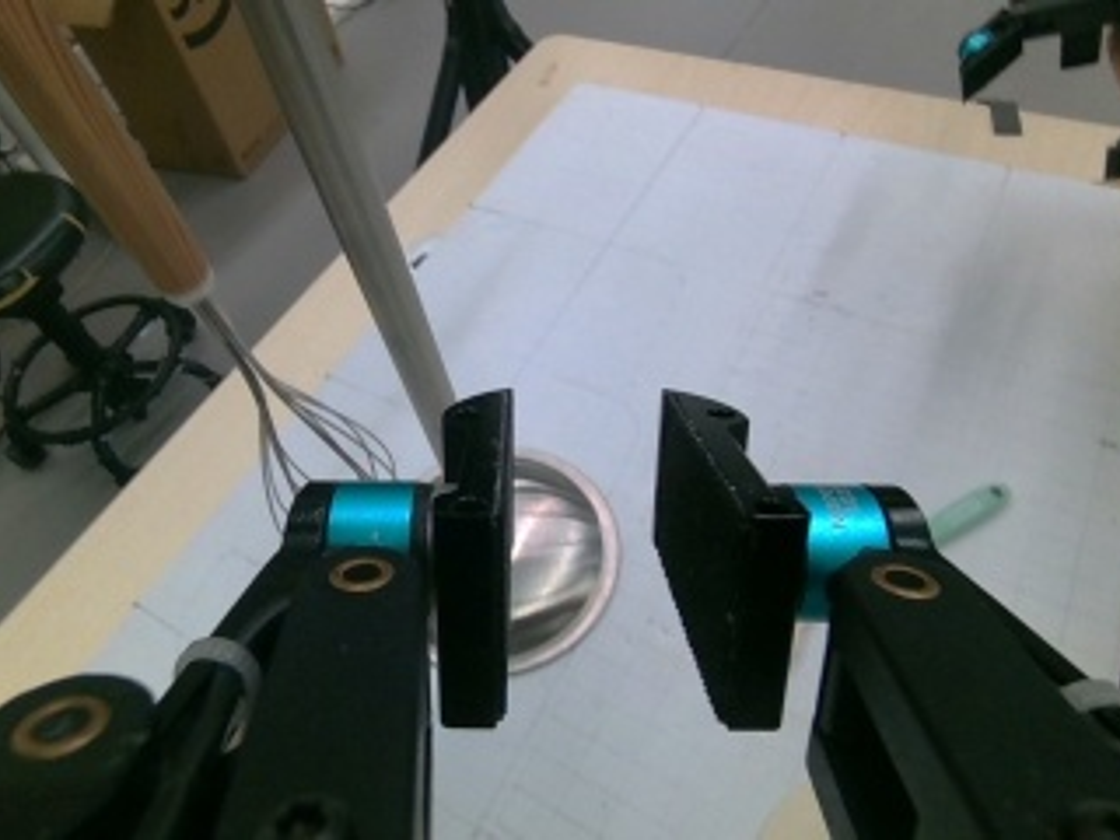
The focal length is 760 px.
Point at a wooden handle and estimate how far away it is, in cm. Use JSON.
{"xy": [54, 96], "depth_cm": 17.0}
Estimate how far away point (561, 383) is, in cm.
52.7
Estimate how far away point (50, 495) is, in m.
1.341
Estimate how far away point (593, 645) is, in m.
0.421
